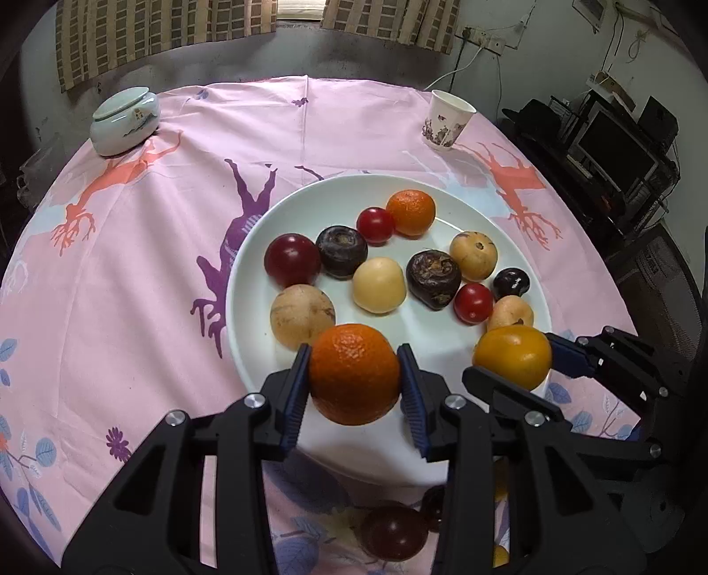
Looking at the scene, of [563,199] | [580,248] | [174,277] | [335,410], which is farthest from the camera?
[563,199]

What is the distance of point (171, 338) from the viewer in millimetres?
161

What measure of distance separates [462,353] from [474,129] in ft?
1.495

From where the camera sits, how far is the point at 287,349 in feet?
0.558

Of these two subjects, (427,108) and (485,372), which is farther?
(427,108)

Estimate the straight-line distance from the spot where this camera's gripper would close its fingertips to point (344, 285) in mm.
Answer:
82

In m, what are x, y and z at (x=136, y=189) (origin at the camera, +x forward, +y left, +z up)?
(0.233, 0.257, 0.108)

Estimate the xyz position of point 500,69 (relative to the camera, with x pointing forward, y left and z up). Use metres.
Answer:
(0.800, -0.652, 0.943)

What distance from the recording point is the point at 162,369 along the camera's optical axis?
149 mm

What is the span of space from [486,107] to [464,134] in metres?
0.879

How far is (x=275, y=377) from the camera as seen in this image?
0.093 m

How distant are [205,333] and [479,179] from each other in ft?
1.209

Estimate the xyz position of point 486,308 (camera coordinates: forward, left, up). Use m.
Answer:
(0.191, -0.102, -0.021)

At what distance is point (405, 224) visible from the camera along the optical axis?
22.9cm

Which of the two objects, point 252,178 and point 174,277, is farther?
point 252,178

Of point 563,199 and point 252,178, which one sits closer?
point 252,178

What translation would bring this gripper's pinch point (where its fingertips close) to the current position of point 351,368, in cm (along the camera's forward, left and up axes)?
(-3.1, 0.1, 0.2)

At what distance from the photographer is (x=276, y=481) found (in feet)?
0.414

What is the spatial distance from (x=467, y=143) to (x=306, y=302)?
0.408 metres

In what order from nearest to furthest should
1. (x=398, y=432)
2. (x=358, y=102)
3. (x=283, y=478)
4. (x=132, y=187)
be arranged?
(x=283, y=478) → (x=398, y=432) → (x=132, y=187) → (x=358, y=102)

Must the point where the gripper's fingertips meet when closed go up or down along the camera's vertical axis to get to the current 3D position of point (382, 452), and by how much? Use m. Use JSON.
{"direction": "down", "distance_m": 0.069}

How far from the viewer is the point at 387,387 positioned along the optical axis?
0.102 metres

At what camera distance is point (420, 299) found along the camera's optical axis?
0.696 ft

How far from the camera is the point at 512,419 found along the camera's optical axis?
6.6 centimetres

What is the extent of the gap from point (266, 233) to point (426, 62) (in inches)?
42.40

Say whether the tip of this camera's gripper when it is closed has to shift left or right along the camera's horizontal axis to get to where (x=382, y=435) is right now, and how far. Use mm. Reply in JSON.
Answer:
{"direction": "right", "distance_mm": 19}

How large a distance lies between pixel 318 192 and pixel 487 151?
340 millimetres
